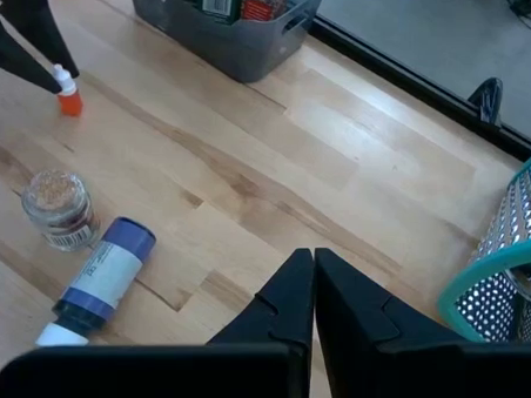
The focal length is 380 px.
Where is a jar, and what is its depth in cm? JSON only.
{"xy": [55, 199], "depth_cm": 24.9}
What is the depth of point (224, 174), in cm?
35.3
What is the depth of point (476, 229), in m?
0.381
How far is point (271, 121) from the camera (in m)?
0.397
